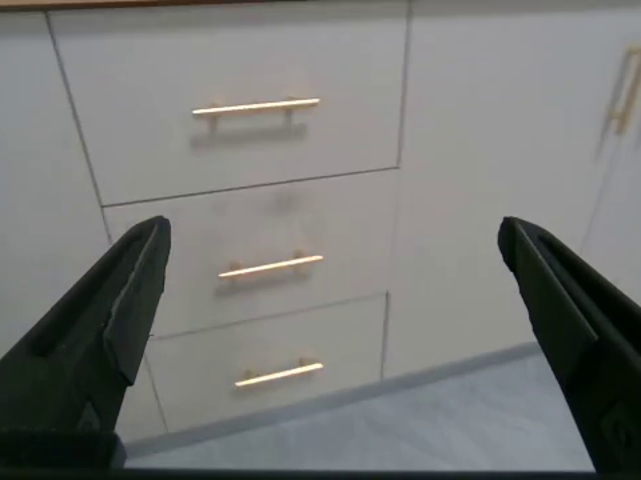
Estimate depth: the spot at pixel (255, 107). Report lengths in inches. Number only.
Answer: 21
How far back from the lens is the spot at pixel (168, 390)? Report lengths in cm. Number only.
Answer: 73
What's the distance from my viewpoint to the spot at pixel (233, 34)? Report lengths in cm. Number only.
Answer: 49
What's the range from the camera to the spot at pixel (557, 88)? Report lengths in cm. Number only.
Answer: 68
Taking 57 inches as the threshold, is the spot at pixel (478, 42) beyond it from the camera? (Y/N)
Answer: N.
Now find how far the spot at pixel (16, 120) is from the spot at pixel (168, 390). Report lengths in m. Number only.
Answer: 0.48
